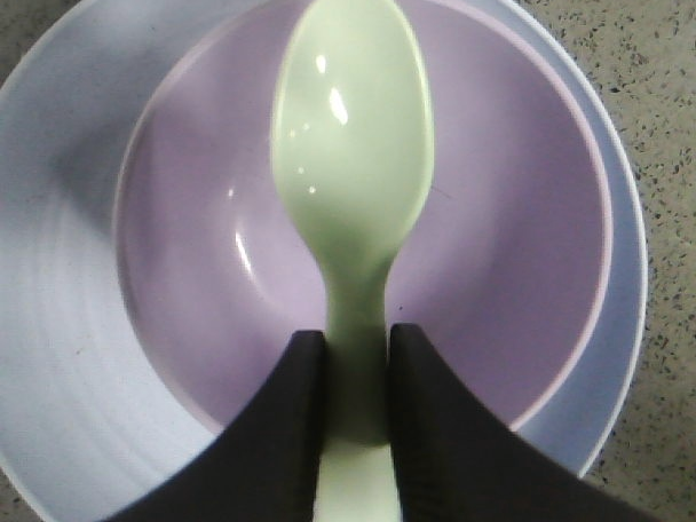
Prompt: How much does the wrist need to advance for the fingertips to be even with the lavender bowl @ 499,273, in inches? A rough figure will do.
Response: About 3 inches

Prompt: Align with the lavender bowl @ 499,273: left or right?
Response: Right

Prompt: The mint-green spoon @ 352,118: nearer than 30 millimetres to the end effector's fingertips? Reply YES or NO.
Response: NO

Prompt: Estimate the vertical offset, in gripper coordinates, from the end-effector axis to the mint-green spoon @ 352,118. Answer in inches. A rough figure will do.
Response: Up: 2 inches

